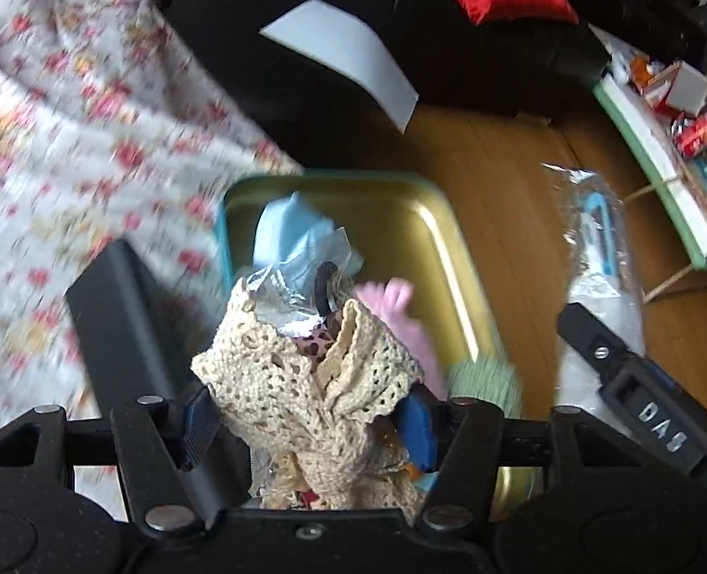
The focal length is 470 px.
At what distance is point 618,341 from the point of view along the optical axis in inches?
6.49

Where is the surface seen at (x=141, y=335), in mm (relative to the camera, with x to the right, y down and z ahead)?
(-105, 25, 217)

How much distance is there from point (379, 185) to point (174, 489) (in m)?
0.357

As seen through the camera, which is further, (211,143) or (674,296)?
(674,296)

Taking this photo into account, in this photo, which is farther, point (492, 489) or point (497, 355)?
point (497, 355)

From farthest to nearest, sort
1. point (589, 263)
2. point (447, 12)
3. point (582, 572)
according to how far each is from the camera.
point (447, 12) > point (589, 263) > point (582, 572)

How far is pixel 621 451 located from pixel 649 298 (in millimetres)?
1237

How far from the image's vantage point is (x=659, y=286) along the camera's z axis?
3.414 feet

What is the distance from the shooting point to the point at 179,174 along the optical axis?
337mm

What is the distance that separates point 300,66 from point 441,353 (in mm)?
442

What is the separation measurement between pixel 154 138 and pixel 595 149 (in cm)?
143.6

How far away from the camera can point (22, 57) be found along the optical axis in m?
0.323

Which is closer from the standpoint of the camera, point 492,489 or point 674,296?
point 492,489

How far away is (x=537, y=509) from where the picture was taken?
0.201 ft

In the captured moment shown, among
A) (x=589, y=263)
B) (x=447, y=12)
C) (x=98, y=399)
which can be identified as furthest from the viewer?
(x=447, y=12)

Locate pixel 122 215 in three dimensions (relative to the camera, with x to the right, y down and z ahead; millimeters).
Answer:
(-163, -50, 303)

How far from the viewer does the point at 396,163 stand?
979 millimetres

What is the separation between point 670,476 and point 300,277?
10.3 centimetres

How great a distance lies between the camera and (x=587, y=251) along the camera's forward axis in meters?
0.213

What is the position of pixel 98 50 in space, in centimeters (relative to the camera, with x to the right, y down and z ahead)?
(-24.3, -23.0, 36.7)

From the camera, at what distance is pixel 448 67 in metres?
0.962

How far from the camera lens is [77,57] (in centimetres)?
35.2

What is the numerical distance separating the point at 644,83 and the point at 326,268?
146.0 cm
